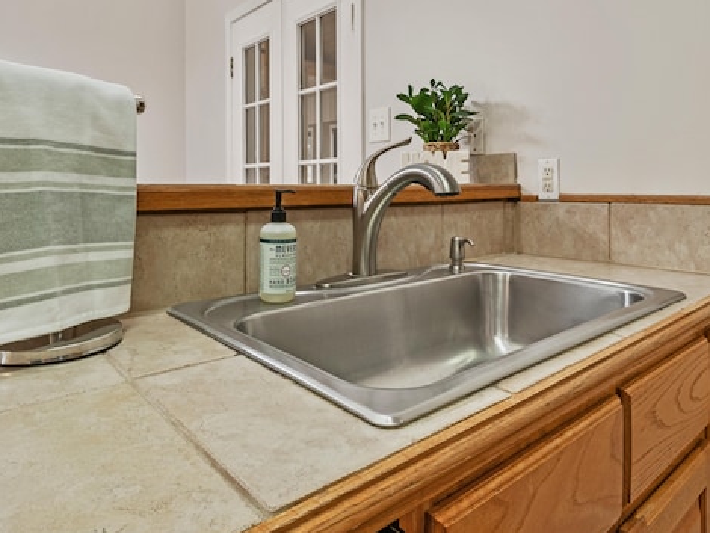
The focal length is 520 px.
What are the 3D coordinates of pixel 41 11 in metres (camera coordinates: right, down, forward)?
(-1.58, -1.29, 2.55)

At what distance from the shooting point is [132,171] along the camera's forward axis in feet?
2.25

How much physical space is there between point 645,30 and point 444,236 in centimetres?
65

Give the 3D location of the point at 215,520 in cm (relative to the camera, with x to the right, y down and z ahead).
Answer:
(-8, 14, 30)

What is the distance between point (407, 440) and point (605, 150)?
111cm

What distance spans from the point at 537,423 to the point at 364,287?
0.49m

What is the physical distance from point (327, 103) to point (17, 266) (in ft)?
5.93

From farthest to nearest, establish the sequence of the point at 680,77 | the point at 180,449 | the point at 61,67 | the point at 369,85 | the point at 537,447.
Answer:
the point at 61,67
the point at 369,85
the point at 680,77
the point at 537,447
the point at 180,449

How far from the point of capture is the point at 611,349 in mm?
592

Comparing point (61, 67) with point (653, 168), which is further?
point (61, 67)

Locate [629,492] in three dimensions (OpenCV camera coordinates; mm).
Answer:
(332, 273, 645)

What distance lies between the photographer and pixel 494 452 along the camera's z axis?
0.45 metres

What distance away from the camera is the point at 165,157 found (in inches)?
121

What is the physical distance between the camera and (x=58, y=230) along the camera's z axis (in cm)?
60

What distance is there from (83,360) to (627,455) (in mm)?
644

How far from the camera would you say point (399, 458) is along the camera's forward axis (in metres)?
0.37

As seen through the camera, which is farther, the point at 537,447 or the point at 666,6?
the point at 666,6

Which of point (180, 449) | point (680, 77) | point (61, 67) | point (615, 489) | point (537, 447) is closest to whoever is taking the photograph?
point (180, 449)

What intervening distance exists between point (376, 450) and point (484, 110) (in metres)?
1.31

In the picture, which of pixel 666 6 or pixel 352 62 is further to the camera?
pixel 352 62

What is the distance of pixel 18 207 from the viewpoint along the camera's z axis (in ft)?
1.86

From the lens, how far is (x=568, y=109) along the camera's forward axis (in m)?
1.31

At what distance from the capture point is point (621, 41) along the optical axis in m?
1.20
